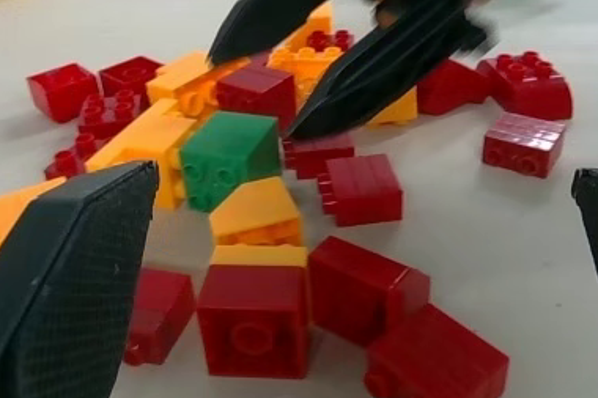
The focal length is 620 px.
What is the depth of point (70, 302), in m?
0.07
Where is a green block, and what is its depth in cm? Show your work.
Pixel: (233, 151)
Edge pixels: (183, 165), (278, 154)
Apparent size = sqrt((278 - 183)**2 + (165 - 154)**2) = 96 px
Real size ~ 4.4 cm
Distance = focal length * real size / apparent size = 620 * 4.4 / 96 = 28.4 cm
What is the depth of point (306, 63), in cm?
34.8
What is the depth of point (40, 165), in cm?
33.1
